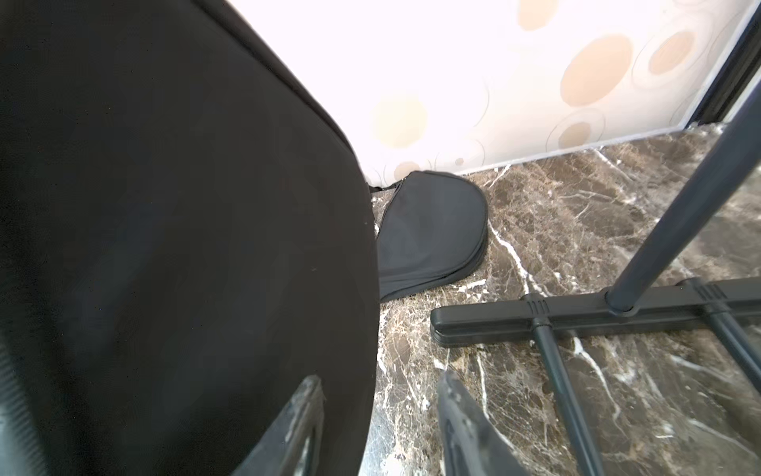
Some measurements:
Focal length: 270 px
Q: Are my finger tips less than 480 millimeters off from the black bag located at (432, 235)? Yes or no?
A: Yes
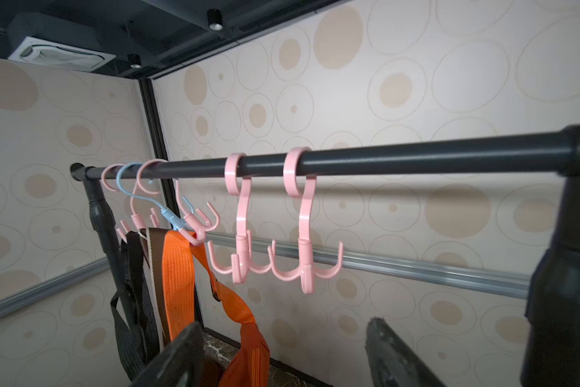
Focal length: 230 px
Q: Are my finger tips less than 1000 millimeters off from the orange strap? Yes or no?
A: Yes
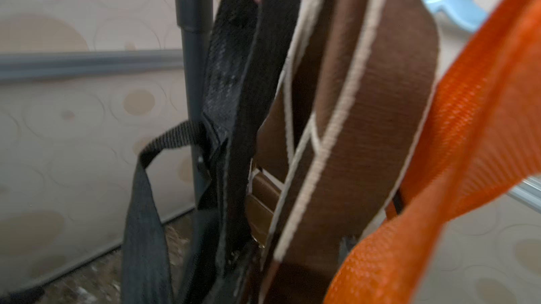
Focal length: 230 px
Q: Are my finger tips less than 70 millimeters off from the black bag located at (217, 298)? Yes or no?
A: Yes
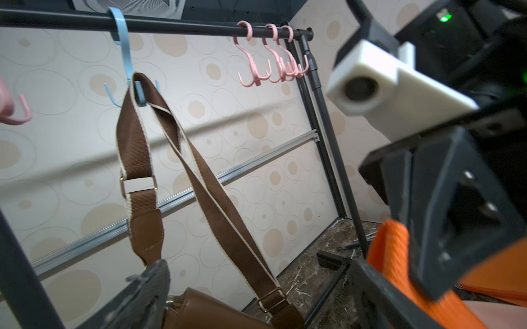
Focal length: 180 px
Q: Are my finger tips less than 200 millimeters off from the orange strap located at (449, 311)? Yes or no?
A: Yes
